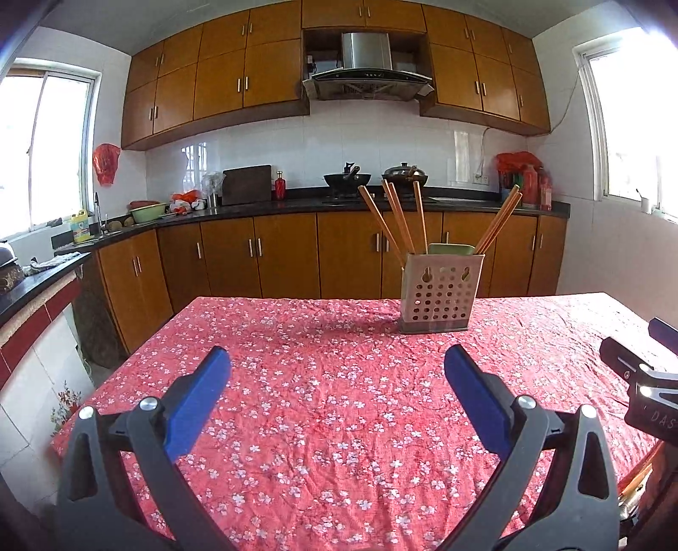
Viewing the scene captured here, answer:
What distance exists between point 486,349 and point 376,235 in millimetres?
1189

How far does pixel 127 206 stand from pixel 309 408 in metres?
2.419

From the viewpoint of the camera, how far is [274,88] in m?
1.360

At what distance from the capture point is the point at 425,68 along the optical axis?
1399 millimetres

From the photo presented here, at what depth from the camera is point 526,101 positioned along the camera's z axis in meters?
1.299

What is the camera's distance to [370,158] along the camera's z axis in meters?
1.859

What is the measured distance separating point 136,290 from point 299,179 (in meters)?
1.429

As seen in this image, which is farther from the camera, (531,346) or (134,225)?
(134,225)

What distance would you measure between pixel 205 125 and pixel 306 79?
86.7 centimetres

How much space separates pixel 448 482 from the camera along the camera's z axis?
17.0 cm

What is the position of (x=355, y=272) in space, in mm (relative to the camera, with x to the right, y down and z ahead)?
(107, -24, 1577)

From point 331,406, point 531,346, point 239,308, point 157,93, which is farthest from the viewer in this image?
point 157,93

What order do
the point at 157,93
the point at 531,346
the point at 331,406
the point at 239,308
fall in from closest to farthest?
the point at 331,406
the point at 531,346
the point at 239,308
the point at 157,93

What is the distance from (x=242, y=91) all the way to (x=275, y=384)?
1.837m

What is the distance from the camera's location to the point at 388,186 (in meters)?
0.316

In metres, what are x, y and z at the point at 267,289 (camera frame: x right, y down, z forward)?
(-0.447, 0.080, 1.614)

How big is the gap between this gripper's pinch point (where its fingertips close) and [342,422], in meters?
0.180

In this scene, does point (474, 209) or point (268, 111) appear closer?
point (474, 209)

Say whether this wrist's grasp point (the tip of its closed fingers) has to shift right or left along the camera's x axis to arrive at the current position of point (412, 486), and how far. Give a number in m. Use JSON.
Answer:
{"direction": "right", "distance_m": 0.068}

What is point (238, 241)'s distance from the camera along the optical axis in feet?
4.943

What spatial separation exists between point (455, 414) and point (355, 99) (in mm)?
2128

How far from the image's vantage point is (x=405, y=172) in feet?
5.093

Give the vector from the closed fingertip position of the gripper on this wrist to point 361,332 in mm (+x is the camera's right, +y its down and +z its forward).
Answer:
(41, 62, 310)

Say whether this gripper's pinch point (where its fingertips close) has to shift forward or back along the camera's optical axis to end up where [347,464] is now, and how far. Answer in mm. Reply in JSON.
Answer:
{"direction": "forward", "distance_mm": 74}

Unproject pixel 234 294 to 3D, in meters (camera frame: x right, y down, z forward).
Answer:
(-0.685, 0.117, 1.629)

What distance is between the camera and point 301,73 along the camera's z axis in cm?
132.6

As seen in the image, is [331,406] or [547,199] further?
[547,199]
